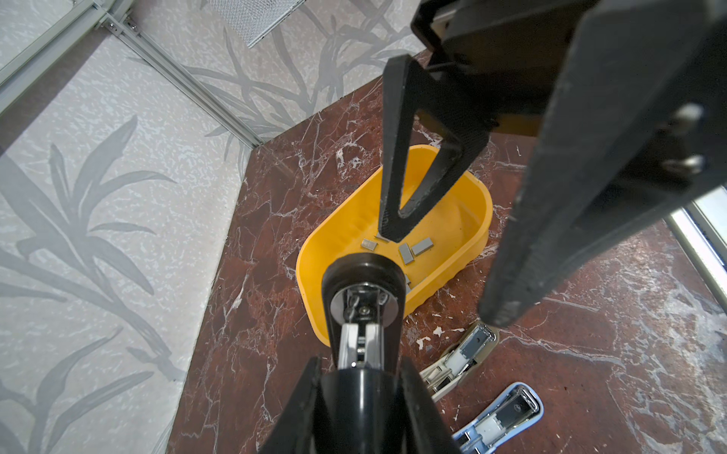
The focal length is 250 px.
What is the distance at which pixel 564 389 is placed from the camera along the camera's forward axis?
0.721ft

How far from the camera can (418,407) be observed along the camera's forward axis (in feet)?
0.218

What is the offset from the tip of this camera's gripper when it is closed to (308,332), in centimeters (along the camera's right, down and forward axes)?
(-8.0, 9.9, 28.8)

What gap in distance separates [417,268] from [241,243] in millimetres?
426

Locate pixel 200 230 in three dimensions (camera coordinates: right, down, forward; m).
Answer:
(-0.391, 0.011, 0.615)

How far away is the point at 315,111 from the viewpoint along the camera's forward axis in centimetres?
73.9

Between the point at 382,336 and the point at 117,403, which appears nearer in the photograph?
the point at 382,336

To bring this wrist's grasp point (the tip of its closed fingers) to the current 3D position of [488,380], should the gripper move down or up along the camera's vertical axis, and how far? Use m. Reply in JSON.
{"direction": "down", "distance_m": 0.090}

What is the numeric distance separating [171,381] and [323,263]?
15.70 inches

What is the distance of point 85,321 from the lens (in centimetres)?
41.8

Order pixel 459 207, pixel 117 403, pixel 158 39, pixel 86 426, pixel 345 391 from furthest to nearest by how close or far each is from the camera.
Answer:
pixel 158 39 → pixel 117 403 → pixel 86 426 → pixel 459 207 → pixel 345 391

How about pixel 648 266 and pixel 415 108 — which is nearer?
pixel 415 108

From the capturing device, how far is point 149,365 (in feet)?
1.550

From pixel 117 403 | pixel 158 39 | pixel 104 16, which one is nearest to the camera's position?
pixel 117 403

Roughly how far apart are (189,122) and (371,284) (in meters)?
0.767

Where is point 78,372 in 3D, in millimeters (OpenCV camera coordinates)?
(-444, 215, 398)

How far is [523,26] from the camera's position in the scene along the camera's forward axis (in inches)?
2.85

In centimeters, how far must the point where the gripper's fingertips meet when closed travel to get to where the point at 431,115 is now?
10.9

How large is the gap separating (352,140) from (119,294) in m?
0.510

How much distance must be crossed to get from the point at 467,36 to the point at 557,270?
7.9 centimetres

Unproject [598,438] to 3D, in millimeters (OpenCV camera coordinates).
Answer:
(185, 156, 199)

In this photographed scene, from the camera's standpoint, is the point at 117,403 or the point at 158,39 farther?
the point at 158,39

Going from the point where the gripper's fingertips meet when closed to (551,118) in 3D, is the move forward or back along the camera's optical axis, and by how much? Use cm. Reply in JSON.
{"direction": "back", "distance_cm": 3.3}

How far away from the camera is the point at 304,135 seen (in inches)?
25.16

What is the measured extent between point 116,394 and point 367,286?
58.1 centimetres

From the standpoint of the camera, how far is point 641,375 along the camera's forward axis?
201mm

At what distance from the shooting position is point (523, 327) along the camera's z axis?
9.93 inches
